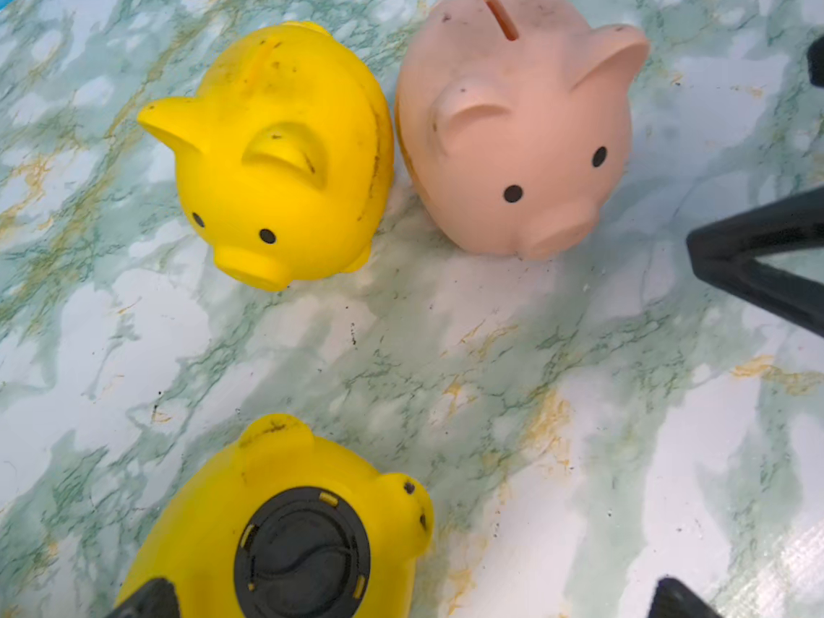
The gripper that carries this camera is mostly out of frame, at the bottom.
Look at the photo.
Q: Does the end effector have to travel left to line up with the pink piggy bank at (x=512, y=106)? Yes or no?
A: no
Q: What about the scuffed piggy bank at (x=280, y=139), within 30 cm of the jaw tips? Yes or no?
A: yes
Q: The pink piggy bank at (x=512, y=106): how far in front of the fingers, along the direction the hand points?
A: 13 cm
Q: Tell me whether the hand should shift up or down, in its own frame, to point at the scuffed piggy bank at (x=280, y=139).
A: up
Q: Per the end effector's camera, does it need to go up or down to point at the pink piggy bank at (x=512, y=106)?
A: up
